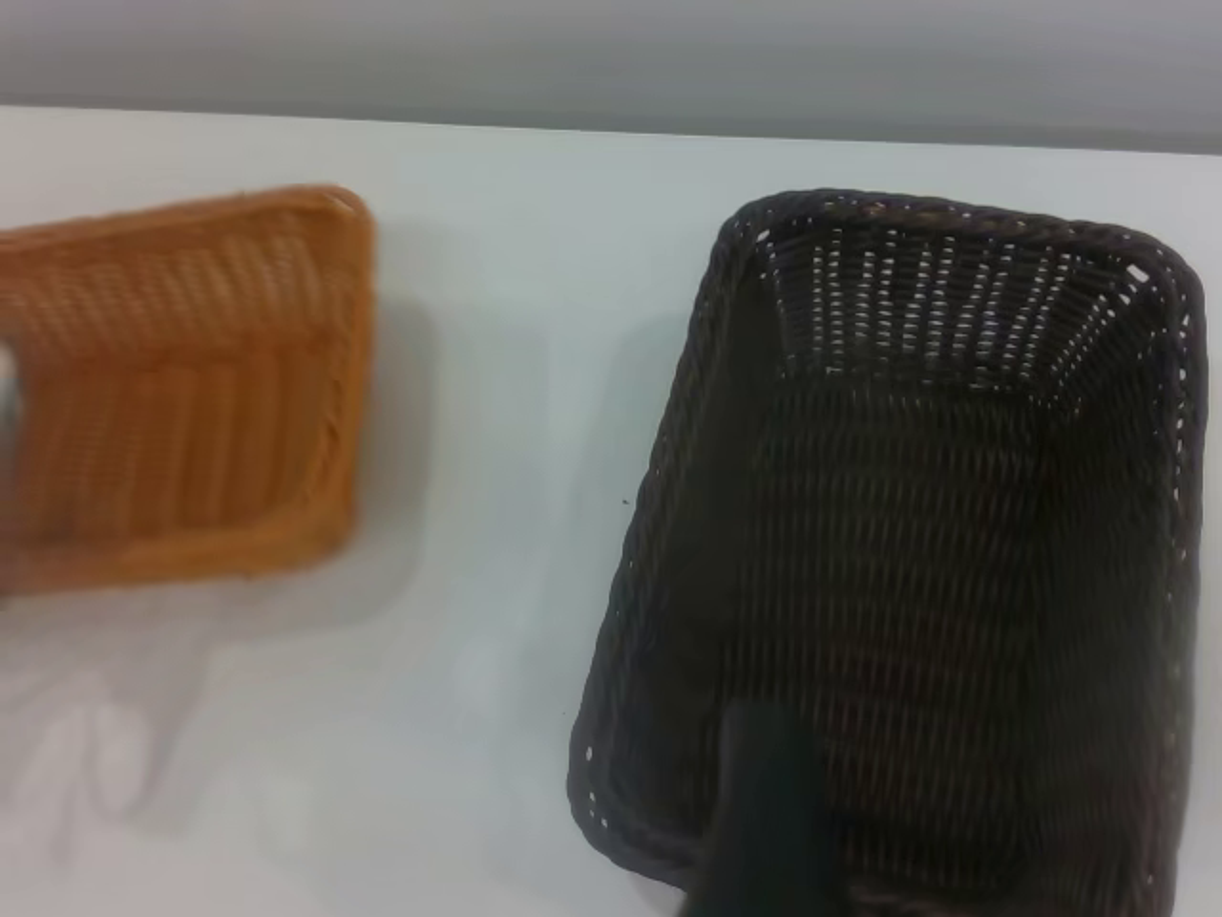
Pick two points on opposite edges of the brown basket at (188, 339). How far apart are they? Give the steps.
True size ~ 18.0 cm
Opposite edges: (183, 204), (195, 577)
Size in the image = sqrt((195 - 183)**2 + (577 - 204)**2) = 373 px
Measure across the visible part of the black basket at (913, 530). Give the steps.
True size ~ 20.0 cm
Opposite edges: (633, 523), (1196, 593)
Size in the image = sqrt((1196 - 633)**2 + (593 - 523)**2) = 567 px
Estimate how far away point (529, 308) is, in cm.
64.6
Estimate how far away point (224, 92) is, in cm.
83.7
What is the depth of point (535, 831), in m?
0.49
